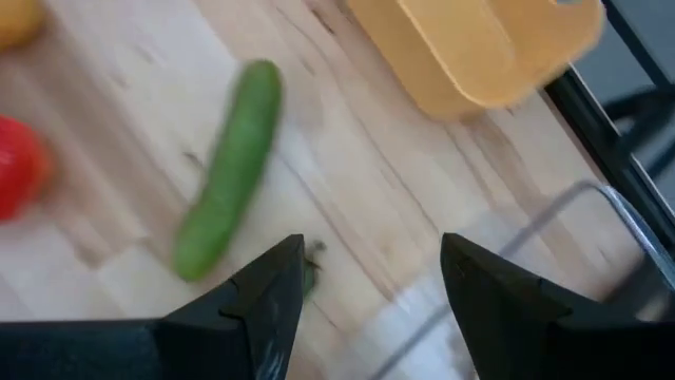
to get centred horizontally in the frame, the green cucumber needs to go right.
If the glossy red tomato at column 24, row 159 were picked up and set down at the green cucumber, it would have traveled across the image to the right.
